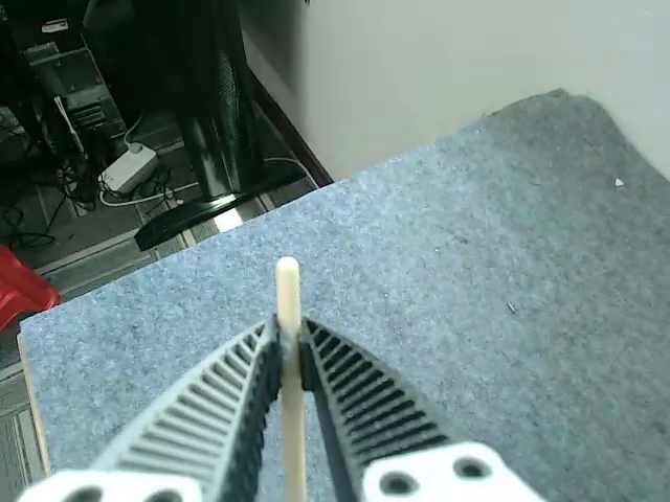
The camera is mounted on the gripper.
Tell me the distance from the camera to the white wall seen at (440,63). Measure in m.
0.753 metres
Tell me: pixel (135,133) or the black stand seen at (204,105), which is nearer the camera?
the black stand seen at (204,105)
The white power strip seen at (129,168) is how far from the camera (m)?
1.379 metres
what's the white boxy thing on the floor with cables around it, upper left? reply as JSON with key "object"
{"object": "power strip"}
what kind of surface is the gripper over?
It's over a flat surface covered in grey felt-like fabric.
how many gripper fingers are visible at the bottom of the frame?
Two ribbed gripper fingers are visible.
